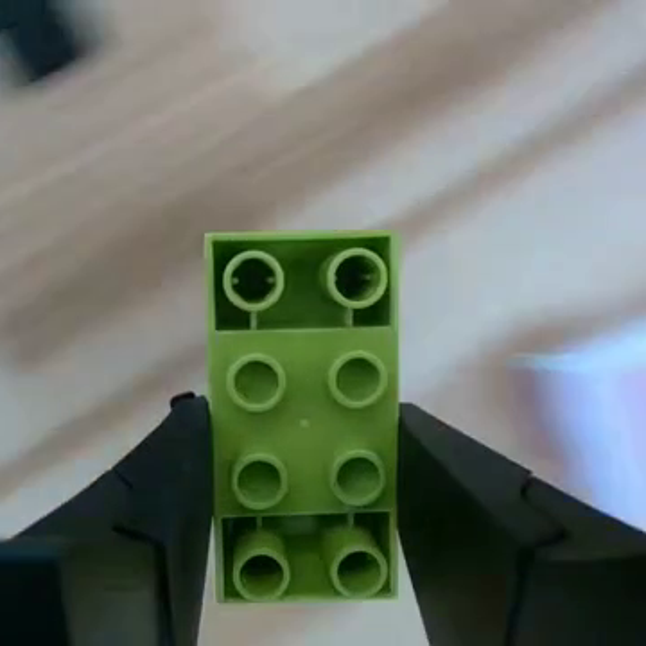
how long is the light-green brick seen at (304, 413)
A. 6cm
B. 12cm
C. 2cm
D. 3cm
A
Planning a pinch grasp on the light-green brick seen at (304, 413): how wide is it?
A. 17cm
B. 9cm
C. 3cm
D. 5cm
C
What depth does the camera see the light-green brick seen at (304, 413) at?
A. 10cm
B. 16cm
A
